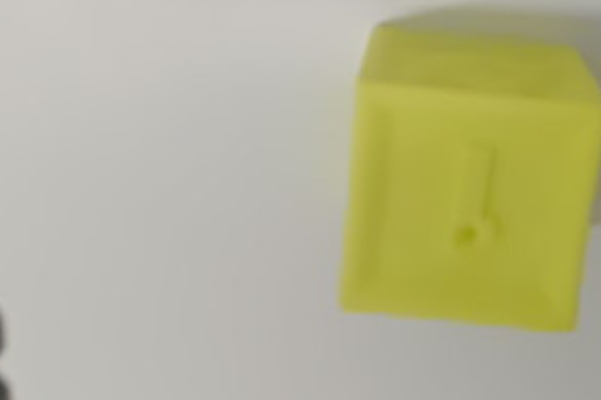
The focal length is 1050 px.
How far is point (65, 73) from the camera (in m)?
0.274
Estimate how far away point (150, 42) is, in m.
0.271
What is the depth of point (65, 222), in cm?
28.6
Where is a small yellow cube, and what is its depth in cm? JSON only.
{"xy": [477, 127], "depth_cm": 22.5}
